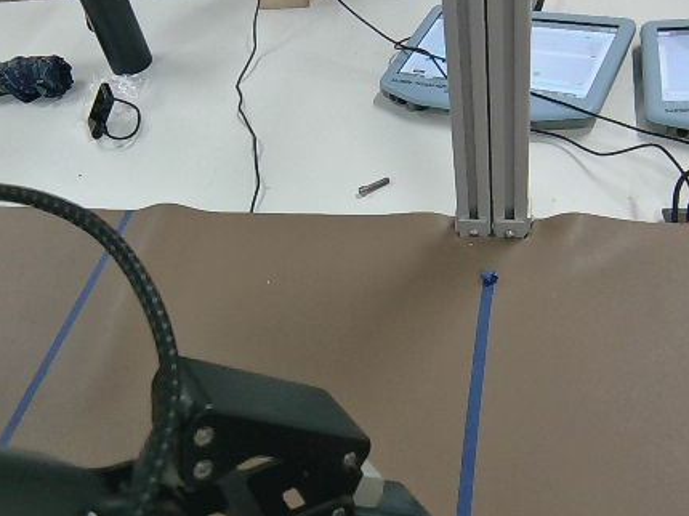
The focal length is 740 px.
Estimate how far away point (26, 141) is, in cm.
114.9
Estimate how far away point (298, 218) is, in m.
0.766
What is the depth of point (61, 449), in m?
0.632
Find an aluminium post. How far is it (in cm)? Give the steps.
Pixel: (491, 64)
Endpoints: (447, 63), (531, 63)
Span in pixels = 531 - 447 = 84 px
Physical span ≈ 6.1 cm
Distance = focal length × physical span / span in pixels = 740 × 6.1 / 84 = 53.7 cm
